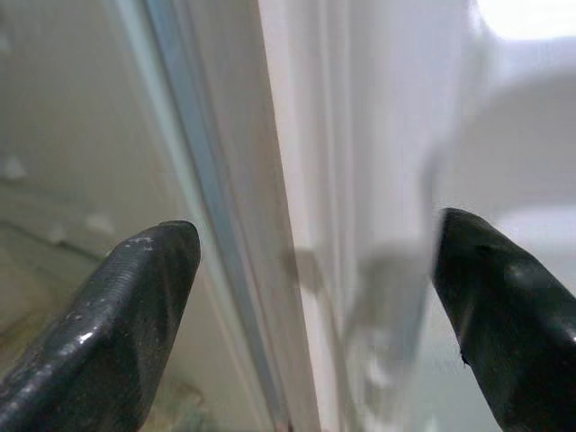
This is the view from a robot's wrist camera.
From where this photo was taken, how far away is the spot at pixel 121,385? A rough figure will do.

approximately 6 centimeters

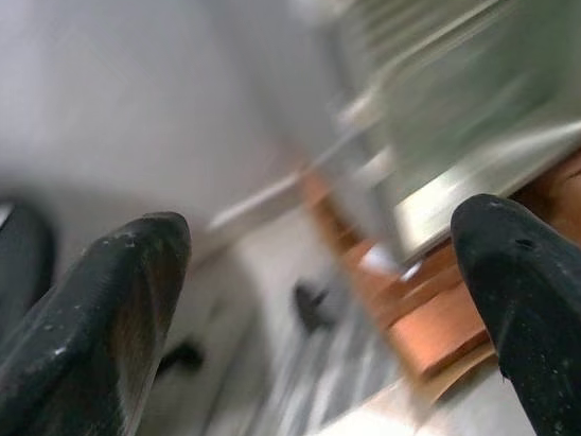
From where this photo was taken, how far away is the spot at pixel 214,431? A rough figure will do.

approximately 83 centimeters

